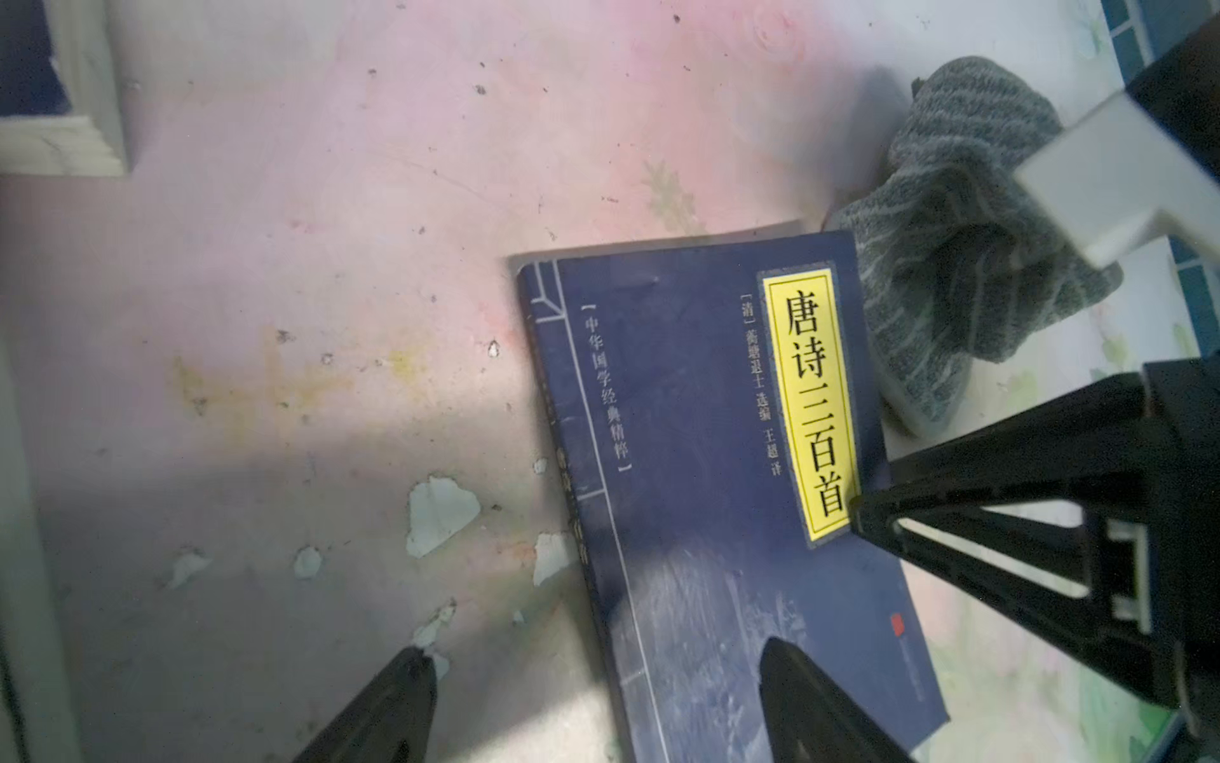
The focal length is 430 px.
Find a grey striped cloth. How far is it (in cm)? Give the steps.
Position in the image: (956, 263)
Edge pixels: (910, 105), (1012, 356)
Apparent size = sqrt((1012 - 910)^2 + (356 - 105)^2) = 271 px
True size: about 11.0 cm
Distance from the camera = focal length * true size / apparent size = 430 * 11.0 / 271 = 17.5 cm
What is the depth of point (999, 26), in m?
0.28
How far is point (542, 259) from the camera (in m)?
0.12
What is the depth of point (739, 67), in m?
0.18
